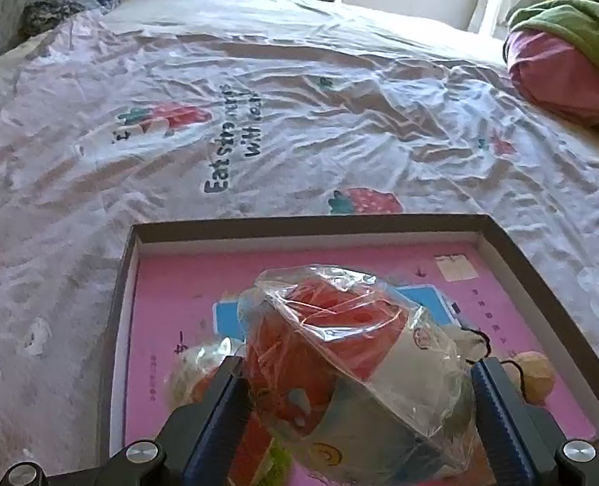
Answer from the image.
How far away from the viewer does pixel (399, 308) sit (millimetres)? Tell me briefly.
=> From the viewpoint of this photo, pixel (399, 308) is 105 millimetres away.
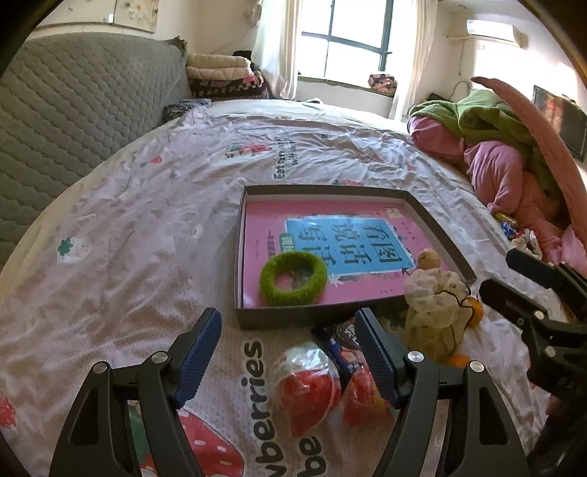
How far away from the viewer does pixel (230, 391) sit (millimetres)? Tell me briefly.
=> From the viewpoint of this photo, pixel (230, 391) is 159 millimetres away.
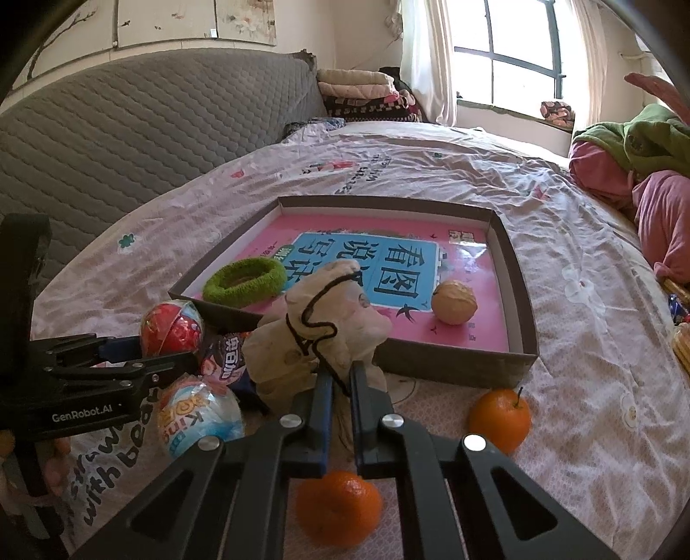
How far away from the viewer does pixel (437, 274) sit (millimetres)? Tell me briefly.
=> From the viewpoint of this photo, pixel (437, 274) is 241 millimetres away.
